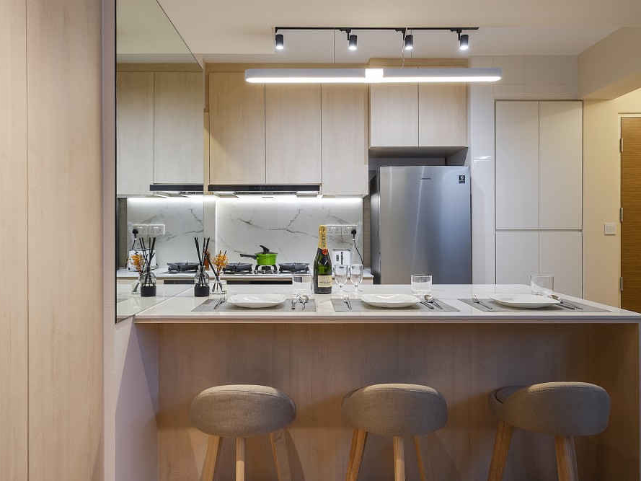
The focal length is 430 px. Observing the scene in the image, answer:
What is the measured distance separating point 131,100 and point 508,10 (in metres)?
1.87

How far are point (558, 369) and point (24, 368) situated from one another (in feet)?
6.68

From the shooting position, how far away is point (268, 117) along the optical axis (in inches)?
147

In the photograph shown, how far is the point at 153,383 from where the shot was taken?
187cm

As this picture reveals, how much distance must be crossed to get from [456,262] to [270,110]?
2.05 meters

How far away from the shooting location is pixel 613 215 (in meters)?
3.69

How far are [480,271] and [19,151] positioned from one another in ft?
11.1

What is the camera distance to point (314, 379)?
1.94 metres

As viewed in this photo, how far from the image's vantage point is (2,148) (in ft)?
3.05

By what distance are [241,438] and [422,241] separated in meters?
2.40

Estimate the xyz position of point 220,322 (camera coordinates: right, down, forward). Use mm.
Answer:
(-409, 335, 1744)

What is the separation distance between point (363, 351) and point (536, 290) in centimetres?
89

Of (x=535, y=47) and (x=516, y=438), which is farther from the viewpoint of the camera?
(x=535, y=47)

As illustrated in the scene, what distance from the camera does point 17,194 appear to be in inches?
38.8

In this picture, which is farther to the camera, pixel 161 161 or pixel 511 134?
pixel 511 134

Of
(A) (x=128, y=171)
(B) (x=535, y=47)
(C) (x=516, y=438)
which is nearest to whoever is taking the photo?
(A) (x=128, y=171)

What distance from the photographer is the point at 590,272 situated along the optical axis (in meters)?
3.68

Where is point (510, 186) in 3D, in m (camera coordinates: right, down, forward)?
(1.60, -0.46, 3.65)

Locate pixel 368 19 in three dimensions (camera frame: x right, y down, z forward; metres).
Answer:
(0.25, -1.17, 2.27)

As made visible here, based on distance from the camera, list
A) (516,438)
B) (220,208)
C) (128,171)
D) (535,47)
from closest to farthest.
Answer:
(128,171) < (516,438) < (535,47) < (220,208)

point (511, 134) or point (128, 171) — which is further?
point (511, 134)

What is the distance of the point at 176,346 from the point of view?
193 centimetres

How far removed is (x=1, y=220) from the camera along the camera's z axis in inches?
36.5
